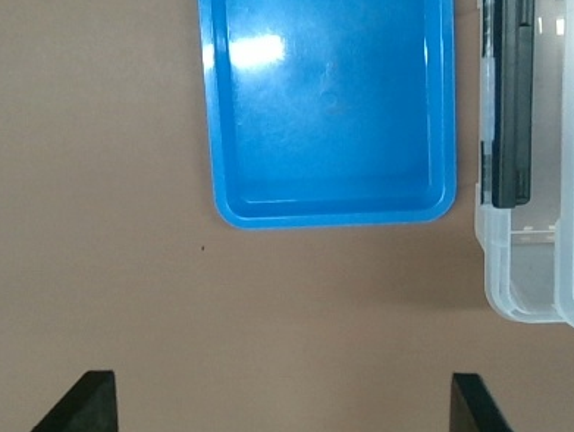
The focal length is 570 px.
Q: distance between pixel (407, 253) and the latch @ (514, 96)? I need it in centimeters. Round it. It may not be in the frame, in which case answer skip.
Approximately 26 cm.
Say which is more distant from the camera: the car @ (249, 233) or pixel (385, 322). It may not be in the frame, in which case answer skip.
skip
